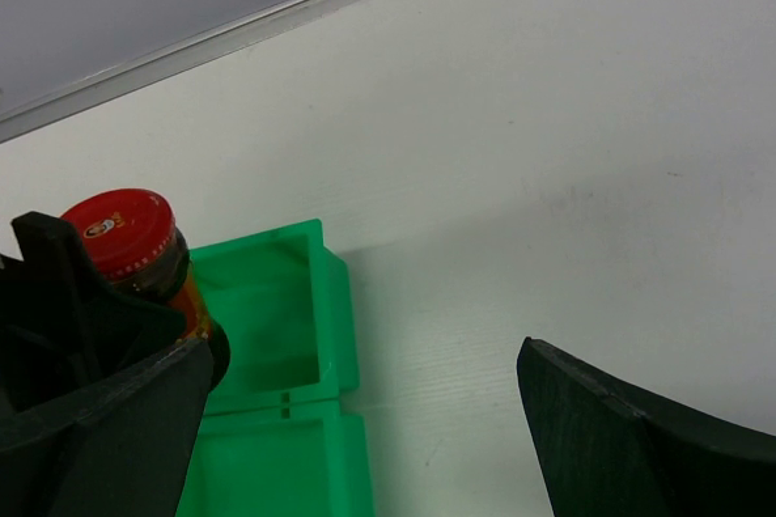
For the next grasp on the jar at (x=134, y=241), shift left or shift right? Reply in plain English.
=> Measured against the claw, the jar at (x=134, y=241) lies left.
Tell me the along-axis distance from the gripper's tips to the jar at (x=134, y=241). Reply in plain English.
=> Measured along the approach axis, the fingertips are short of the jar at (x=134, y=241) by 3.9 inches.
